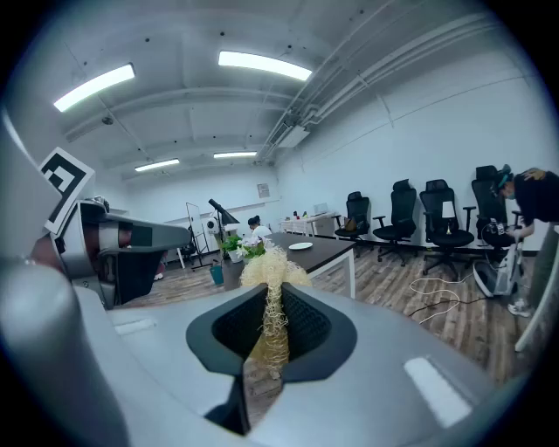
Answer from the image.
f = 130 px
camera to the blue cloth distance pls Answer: no blue cloth in this image
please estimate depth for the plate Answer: 0.92 m
